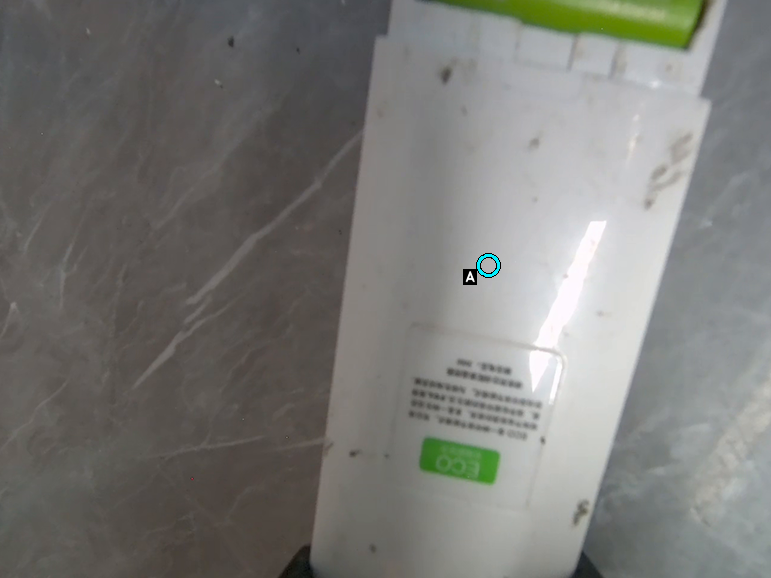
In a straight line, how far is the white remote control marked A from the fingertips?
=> 2.7 inches
